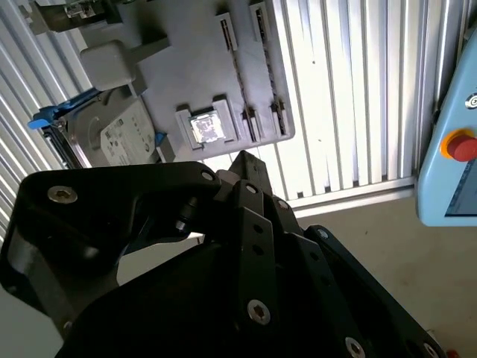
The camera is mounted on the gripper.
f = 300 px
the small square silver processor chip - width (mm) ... 36
